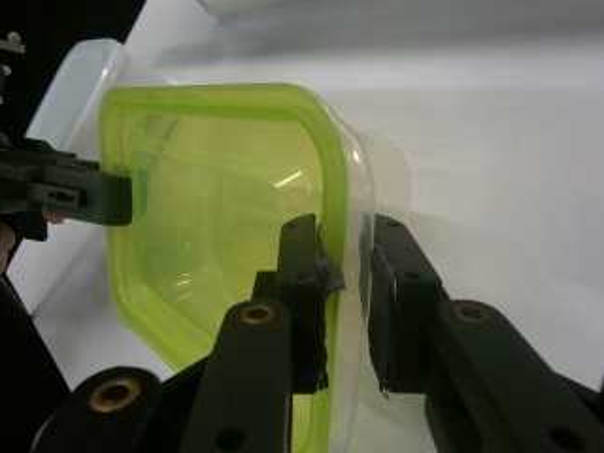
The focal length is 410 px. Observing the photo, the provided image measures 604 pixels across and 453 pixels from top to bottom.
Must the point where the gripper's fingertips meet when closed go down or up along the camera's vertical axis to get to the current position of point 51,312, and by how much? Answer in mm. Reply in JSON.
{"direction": "down", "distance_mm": 68}

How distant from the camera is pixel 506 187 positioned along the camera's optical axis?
0.15 meters

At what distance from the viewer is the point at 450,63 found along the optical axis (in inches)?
7.17

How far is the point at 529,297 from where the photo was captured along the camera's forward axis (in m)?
0.13

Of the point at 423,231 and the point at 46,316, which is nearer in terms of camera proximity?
the point at 423,231

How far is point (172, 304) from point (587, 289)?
0.537 ft

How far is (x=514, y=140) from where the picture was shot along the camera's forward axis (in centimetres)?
15.2

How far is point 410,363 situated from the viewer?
0.08 metres

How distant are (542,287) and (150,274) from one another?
0.16 metres

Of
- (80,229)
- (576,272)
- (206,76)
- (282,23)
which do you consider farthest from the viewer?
(80,229)

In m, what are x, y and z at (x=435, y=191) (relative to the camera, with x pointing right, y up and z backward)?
(0.054, 0.014, -0.166)

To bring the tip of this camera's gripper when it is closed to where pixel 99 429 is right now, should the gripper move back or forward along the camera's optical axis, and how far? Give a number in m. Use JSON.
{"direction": "back", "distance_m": 0.065}

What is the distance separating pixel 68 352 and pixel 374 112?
285mm

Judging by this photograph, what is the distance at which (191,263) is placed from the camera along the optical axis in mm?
186

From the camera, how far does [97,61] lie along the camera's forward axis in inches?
11.79

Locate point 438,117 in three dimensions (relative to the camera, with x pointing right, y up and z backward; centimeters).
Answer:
(5.9, 4.7, -17.7)

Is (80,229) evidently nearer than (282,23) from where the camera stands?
No

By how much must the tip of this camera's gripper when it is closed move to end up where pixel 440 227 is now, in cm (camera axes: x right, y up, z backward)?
(4.4, 0.6, -4.7)

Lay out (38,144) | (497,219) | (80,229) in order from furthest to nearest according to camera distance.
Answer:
(80,229), (38,144), (497,219)

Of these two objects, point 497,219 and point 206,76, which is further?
point 206,76

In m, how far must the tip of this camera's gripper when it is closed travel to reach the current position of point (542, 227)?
0.07

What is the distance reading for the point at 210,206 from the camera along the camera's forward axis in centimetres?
17.1

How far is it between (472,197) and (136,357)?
0.710ft

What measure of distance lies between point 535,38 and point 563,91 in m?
0.03

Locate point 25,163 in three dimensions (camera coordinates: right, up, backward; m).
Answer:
(-0.132, 0.030, -0.195)

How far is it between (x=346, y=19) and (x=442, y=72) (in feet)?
0.28

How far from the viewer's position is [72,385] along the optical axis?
0.29m
